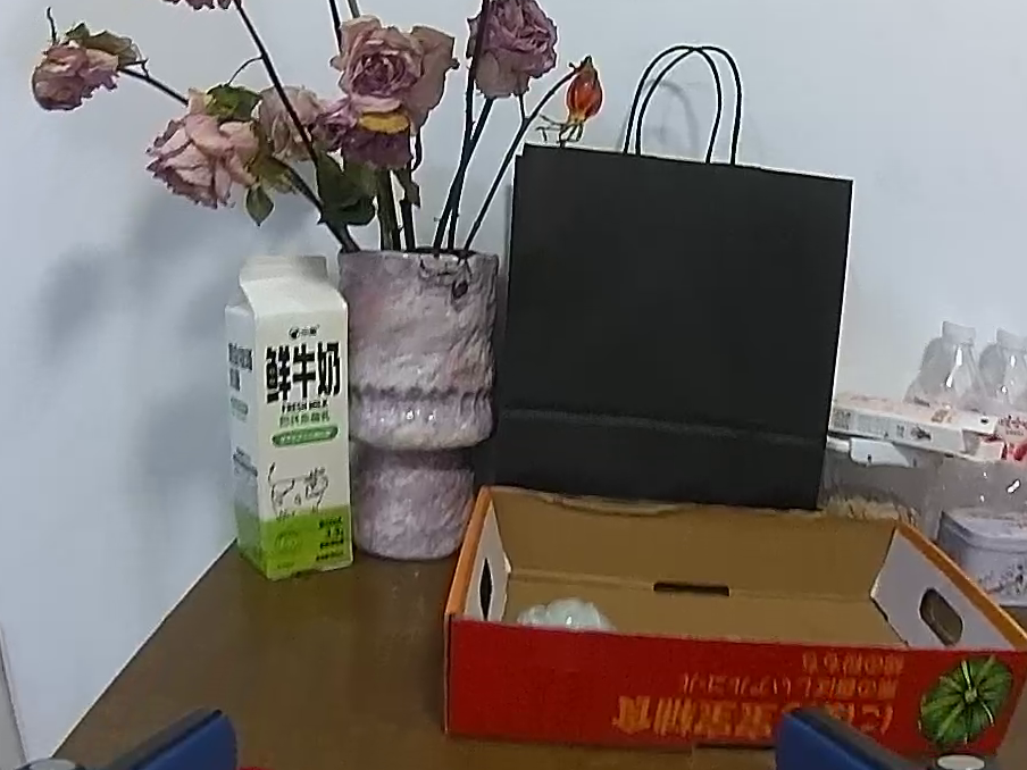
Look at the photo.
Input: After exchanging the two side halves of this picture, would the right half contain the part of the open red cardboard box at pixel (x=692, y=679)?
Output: No
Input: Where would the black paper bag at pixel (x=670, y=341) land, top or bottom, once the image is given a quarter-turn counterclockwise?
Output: Top
